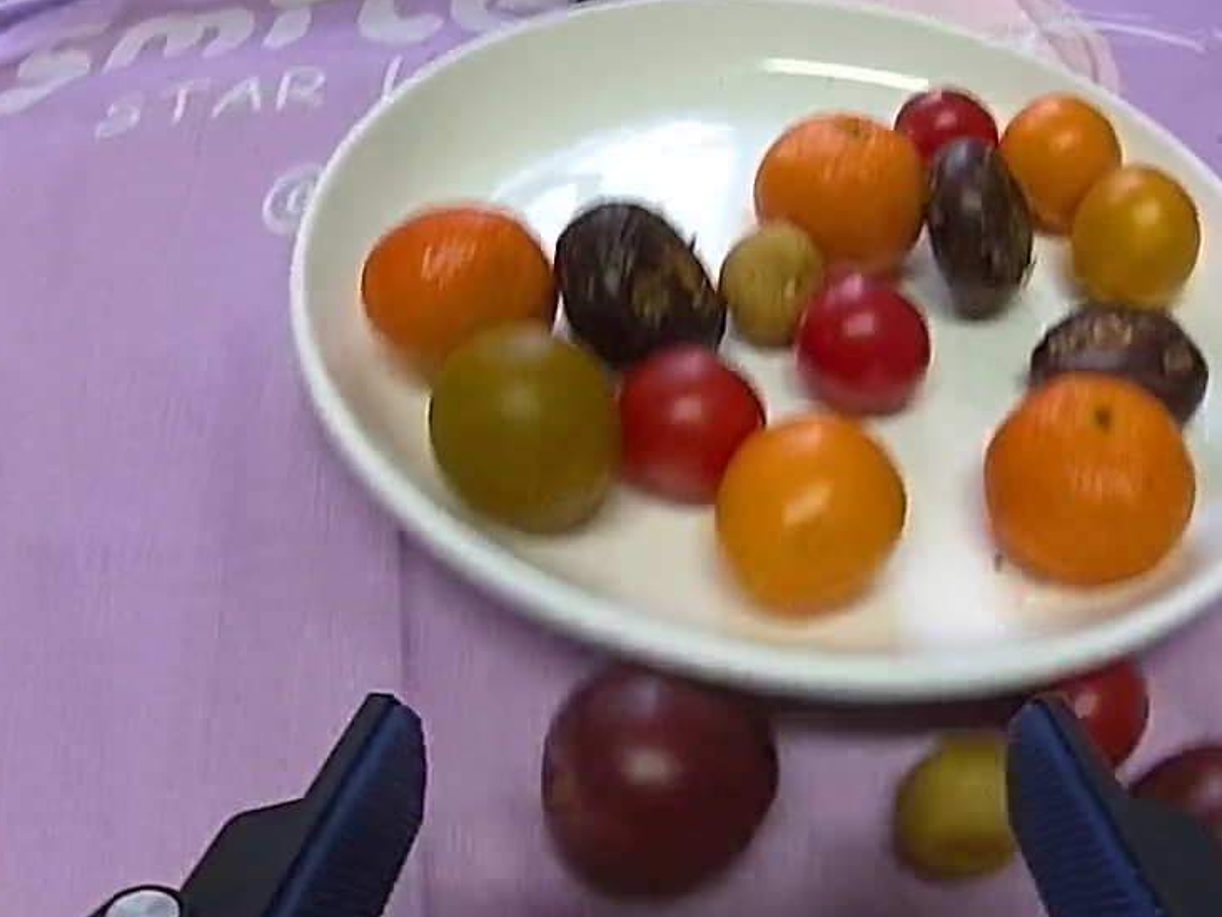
Query: Which way, right or left, should the small yellow-green fruit at pixel column 950, row 805 be pushed, as seen from the camera, to bring it to the middle of the picture?
Result: left
Query: Would pulling the small yellow-green fruit at pixel column 950, row 805 to the left bring it closer to the centre of the photo?
Result: yes
